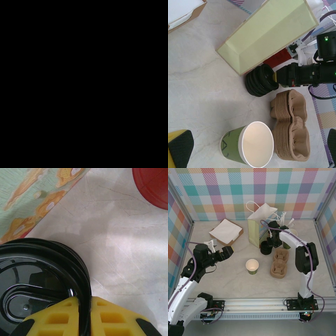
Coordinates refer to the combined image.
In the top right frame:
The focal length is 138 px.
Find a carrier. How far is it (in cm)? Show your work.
Pixel: (290, 129)
Endpoints: (286, 90), (293, 160)
Span in pixels = √((293 - 286)² + (160 - 90)²) = 70 px
True span ≈ 20.1 cm
Depth = focal length · true span / span in pixels = 138 · 20.1 / 70 = 39.6 cm
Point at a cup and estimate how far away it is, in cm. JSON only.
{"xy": [232, 147], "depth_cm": 27.4}
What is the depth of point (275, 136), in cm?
40.6
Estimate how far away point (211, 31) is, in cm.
42.4
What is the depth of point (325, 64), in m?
0.343
